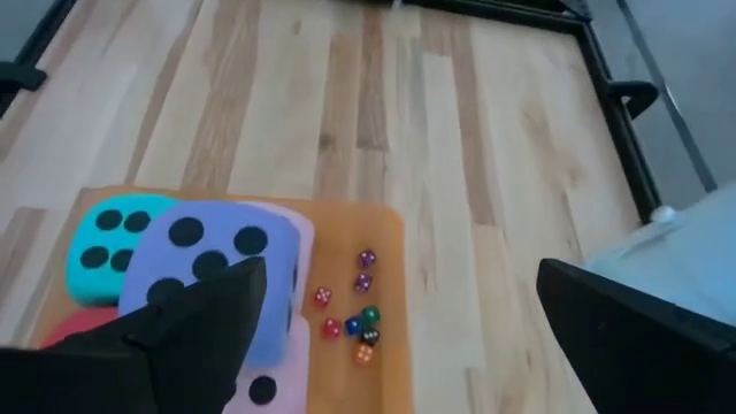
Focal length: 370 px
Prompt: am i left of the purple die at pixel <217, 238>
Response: No.

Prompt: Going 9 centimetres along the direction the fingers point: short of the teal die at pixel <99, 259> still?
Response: Yes.

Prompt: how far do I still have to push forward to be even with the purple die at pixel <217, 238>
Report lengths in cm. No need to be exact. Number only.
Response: 8

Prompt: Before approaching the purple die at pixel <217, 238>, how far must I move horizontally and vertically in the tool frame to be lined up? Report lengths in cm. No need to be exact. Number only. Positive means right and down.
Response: (-9, 3)

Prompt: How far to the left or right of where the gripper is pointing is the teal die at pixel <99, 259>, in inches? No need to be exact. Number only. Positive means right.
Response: -8

